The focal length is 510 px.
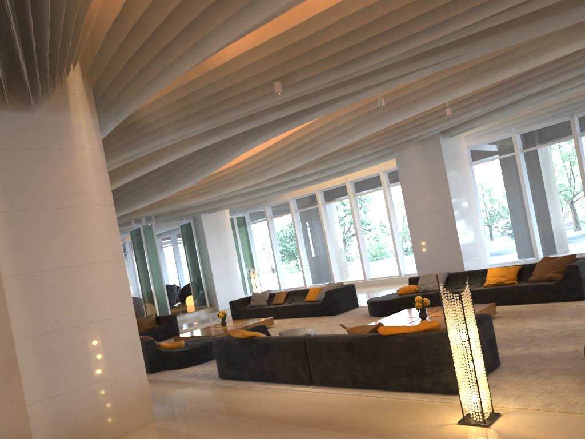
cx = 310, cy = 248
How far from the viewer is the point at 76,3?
13.4 feet

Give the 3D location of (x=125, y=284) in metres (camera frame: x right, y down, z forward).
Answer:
(-2.08, 0.41, 5.71)

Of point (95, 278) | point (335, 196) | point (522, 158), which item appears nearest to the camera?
point (95, 278)

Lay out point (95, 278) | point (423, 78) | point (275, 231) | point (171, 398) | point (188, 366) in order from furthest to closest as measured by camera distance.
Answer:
point (275, 231) → point (188, 366) → point (423, 78) → point (171, 398) → point (95, 278)

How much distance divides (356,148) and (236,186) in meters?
3.59

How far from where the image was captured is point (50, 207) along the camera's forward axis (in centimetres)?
525

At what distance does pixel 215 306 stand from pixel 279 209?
4.33 meters

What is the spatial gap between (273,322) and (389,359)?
651cm

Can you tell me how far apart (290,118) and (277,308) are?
5796mm

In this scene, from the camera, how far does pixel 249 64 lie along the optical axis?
19.9ft

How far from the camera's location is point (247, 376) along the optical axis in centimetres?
668

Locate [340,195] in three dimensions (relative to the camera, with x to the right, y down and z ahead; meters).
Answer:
(1.02, -1.79, 17.13)

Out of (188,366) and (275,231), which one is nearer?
(188,366)

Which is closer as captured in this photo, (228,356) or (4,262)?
(4,262)

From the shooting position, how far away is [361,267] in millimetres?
16918

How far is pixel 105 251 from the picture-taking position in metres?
5.60

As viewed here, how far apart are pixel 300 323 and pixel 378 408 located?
6442 millimetres

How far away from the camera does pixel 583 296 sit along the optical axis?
776 centimetres

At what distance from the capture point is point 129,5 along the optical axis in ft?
14.7

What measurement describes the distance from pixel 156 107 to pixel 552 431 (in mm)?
5965

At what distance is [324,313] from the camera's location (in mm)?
11449

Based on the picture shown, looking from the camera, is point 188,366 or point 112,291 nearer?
point 112,291

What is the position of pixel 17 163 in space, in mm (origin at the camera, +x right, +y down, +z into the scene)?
(-2928, -858, 5080)
